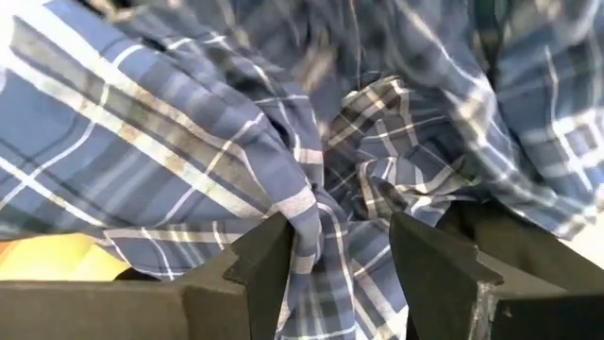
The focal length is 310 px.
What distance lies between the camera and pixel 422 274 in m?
0.08

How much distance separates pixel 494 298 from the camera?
5.4 centimetres

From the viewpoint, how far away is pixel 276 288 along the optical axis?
3.32 inches

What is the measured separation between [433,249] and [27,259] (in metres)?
0.26

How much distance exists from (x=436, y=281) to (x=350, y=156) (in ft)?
0.33

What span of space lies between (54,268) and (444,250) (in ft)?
0.79

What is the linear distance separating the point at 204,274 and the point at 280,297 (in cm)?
3.7

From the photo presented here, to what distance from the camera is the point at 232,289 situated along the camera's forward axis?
5.7 cm

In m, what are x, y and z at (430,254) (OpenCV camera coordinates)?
(0.031, 0.020, 0.076)

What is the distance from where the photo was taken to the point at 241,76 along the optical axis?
12.9 centimetres

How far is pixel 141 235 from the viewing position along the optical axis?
12.8cm

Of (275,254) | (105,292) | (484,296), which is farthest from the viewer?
(275,254)

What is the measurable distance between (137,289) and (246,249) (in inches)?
1.63

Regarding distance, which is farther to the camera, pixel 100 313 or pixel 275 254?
pixel 275 254

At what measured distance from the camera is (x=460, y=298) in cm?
6.4

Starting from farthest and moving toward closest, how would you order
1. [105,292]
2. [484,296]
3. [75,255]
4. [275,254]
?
[75,255], [275,254], [484,296], [105,292]

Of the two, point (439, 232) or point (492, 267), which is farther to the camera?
point (439, 232)

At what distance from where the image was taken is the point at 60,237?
0.21 meters

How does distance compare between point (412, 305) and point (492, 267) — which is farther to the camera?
point (412, 305)

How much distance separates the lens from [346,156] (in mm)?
168

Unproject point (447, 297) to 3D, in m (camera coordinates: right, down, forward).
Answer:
(0.032, 0.028, 0.069)

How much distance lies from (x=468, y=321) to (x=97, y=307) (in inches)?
2.55

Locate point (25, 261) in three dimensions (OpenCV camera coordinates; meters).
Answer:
(-0.187, 0.059, 0.202)
